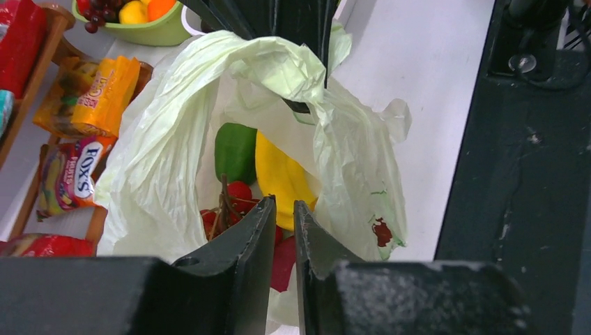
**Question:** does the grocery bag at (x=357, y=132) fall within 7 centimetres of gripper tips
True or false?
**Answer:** true

